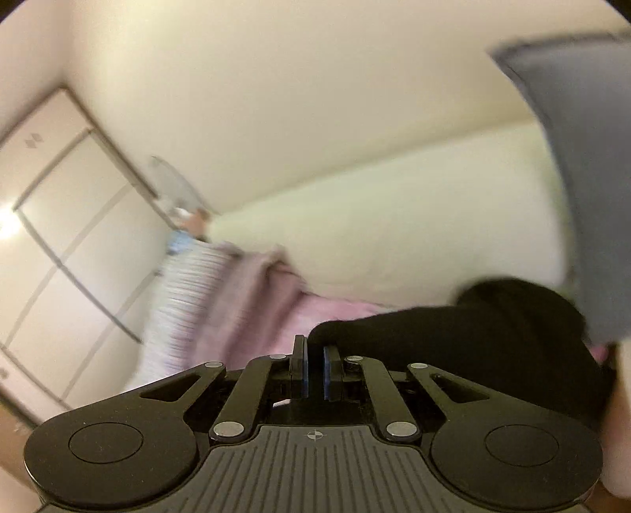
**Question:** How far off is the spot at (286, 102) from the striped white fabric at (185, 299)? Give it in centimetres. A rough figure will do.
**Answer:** 62

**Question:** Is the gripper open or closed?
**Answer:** The gripper appears to be nearly closed, with only a narrow gap between its fingers.

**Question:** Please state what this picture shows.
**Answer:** The picture shows a tilted view of a room in which a black gripper is positioned before dark fabric, with pink and striped bedding, a pale cushioned surface and white panelled doors beyond.

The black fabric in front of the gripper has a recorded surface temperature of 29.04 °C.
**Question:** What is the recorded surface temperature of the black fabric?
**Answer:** 29.04 °C

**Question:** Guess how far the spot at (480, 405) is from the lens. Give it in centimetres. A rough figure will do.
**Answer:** 6

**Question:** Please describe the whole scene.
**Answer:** A black gripper occupies the bottom of a tilted indoor view, with a piece of black fabric just beyond its fingers. Behind it are pink and striped soft furnishings, a long pale cushioned form and a grey cushion-like item at the right. A plain light wall and white panelled doors with dark trim form the background.

